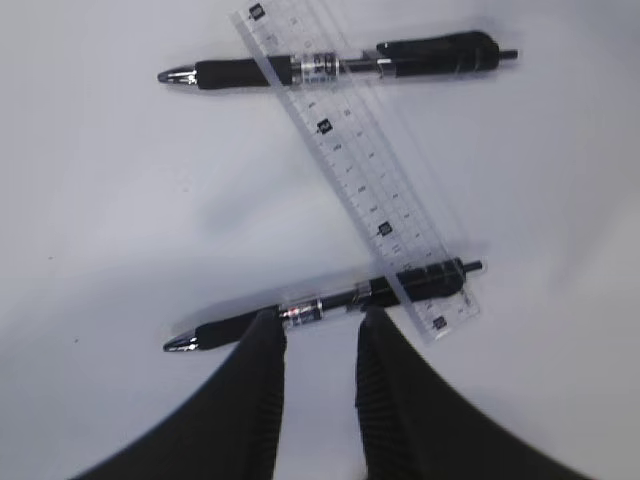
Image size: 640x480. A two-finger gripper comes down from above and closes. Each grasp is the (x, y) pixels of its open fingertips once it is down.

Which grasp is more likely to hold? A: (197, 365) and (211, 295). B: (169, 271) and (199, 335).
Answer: A

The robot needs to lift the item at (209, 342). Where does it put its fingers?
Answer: [[193, 301], [223, 363]]

